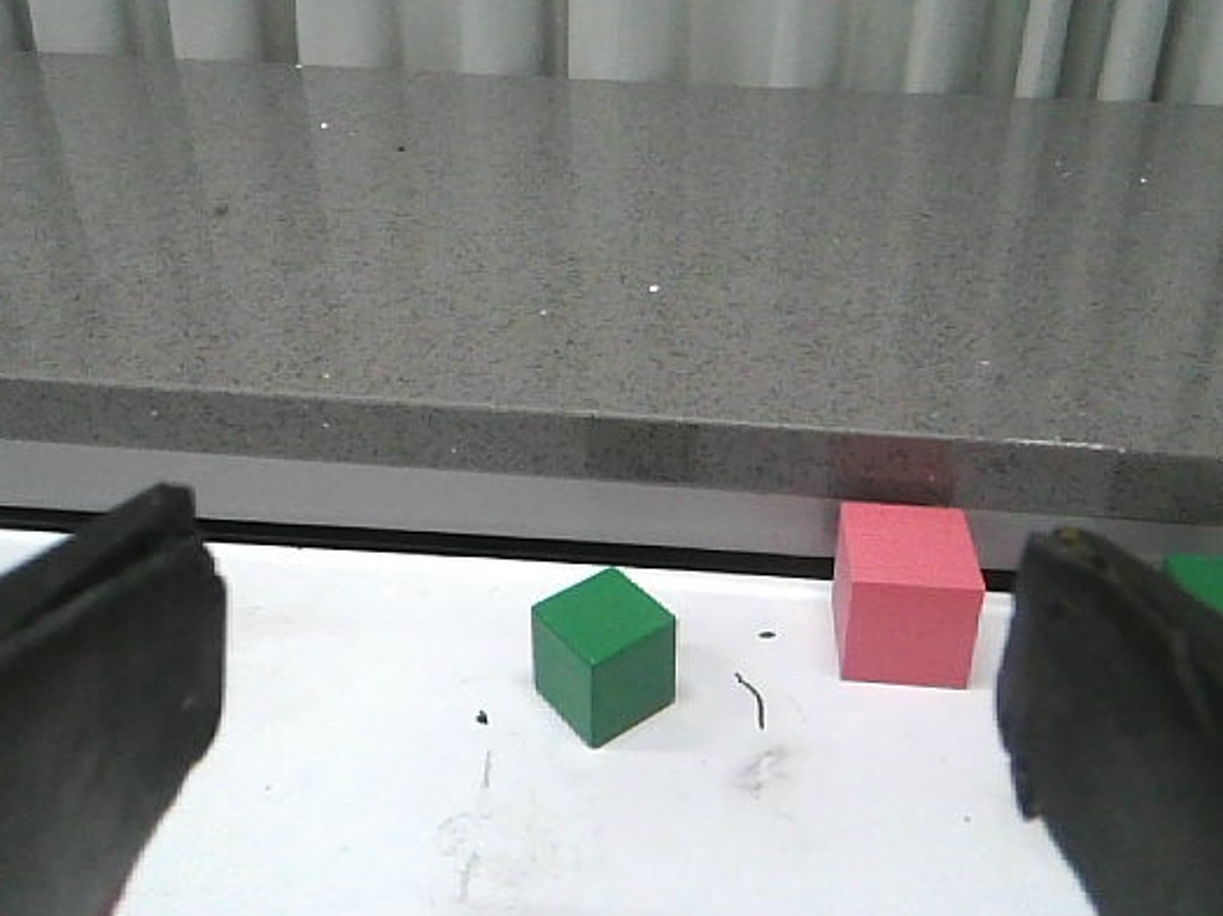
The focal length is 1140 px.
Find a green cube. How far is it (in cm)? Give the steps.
Location: (604, 635)
Opposite edges: (541, 691), (671, 613)
Size in the image = sqrt((671 - 541)^2 + (691 - 613)^2) = 152 px
Actual size ≈ 7.2 cm
Distance from the camera = focal length * actual size / size in the image = 1140 * 7.2 / 152 = 54.0 cm
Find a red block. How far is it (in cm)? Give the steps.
Location: (909, 586)
Opposite edges: (901, 681), (915, 507)
Size in the image = sqrt((915 - 901)^2 + (681 - 507)^2) = 175 px
Actual size ≈ 8.2 cm
Distance from the camera = focal length * actual size / size in the image = 1140 * 8.2 / 175 = 53.4 cm
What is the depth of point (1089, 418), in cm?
58.2
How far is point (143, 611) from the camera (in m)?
0.085
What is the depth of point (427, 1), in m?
1.149
